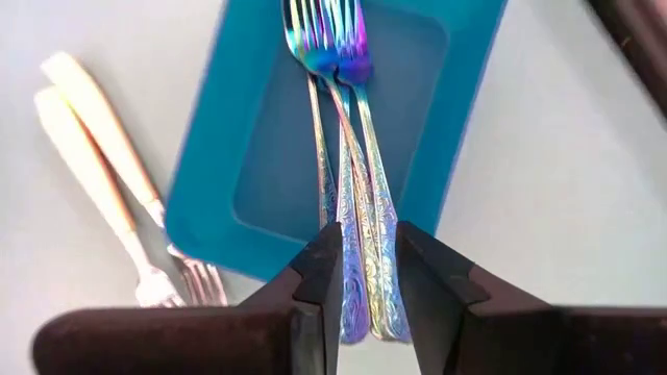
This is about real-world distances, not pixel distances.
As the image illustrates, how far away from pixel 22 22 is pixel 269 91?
181 millimetres

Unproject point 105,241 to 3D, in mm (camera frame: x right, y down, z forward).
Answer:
(-155, 38, 231)

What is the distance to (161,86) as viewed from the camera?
229 millimetres

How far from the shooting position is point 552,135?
0.217 metres

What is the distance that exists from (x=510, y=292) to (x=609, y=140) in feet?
0.709

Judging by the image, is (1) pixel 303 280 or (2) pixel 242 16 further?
(2) pixel 242 16

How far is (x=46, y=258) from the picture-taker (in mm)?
234

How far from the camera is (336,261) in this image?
80 mm

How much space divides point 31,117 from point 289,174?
0.609 feet

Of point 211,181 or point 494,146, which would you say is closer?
point 211,181

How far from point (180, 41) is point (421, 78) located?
0.539ft

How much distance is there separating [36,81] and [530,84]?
335mm

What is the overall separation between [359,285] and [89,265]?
0.649ft

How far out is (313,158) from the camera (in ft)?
0.735

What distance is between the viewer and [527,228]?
21.8 centimetres

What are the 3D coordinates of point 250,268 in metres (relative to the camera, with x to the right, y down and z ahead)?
(-0.040, 0.041, 0.168)

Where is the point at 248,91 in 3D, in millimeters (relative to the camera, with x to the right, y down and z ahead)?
(-50, -58, 204)

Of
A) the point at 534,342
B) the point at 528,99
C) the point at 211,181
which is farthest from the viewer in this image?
the point at 528,99

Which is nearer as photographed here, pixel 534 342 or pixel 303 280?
pixel 534 342

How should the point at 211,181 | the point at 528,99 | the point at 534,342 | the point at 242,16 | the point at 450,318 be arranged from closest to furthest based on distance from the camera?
the point at 534,342
the point at 450,318
the point at 242,16
the point at 211,181
the point at 528,99

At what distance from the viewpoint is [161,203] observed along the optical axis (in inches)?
8.94

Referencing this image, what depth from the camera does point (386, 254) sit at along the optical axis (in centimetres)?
15.8

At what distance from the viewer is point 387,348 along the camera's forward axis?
223 mm
